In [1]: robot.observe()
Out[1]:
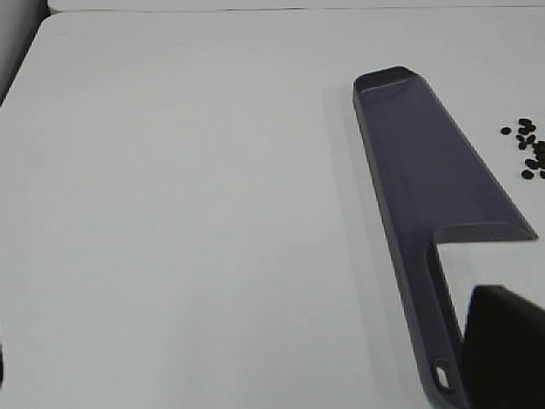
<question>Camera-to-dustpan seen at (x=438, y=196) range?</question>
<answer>470 mm</answer>
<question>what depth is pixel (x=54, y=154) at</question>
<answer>492 mm</answer>
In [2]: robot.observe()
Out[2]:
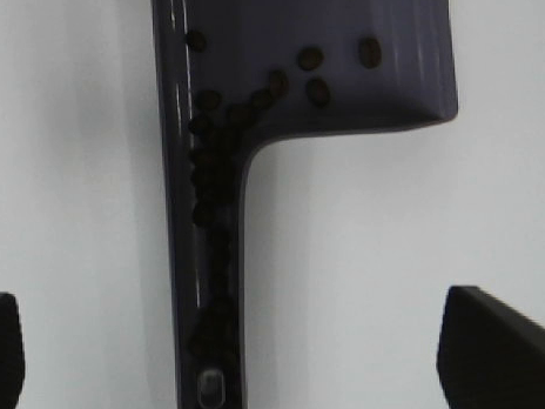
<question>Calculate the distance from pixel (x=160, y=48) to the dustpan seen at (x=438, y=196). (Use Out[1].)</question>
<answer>315 mm</answer>
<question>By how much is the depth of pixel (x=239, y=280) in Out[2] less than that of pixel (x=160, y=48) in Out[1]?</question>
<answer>343 mm</answer>
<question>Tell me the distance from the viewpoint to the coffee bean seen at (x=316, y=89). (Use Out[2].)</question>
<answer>223 mm</answer>
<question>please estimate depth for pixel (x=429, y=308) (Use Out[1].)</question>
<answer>409 mm</answer>
